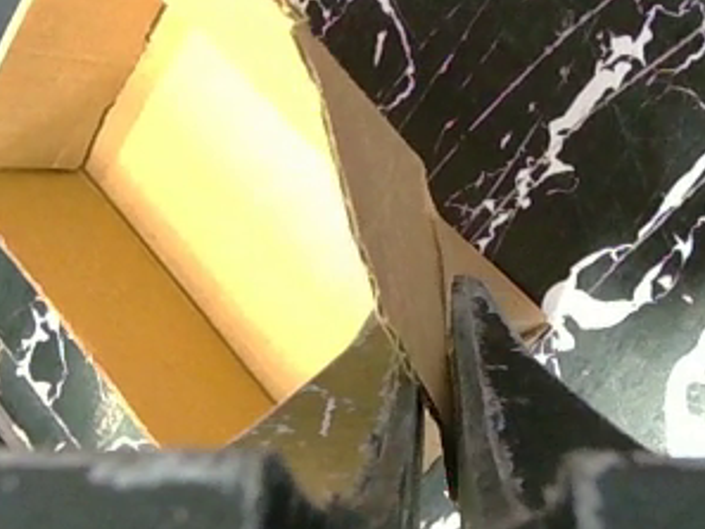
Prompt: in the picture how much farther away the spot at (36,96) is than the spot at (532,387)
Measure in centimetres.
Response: 22.6cm

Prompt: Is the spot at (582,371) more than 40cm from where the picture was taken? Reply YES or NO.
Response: NO

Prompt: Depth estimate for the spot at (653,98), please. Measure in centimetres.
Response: 23.6cm

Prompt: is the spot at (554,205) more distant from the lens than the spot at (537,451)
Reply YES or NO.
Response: YES

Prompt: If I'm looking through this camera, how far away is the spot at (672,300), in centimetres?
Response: 23.8cm

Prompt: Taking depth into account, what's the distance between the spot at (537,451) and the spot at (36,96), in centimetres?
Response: 28.1cm

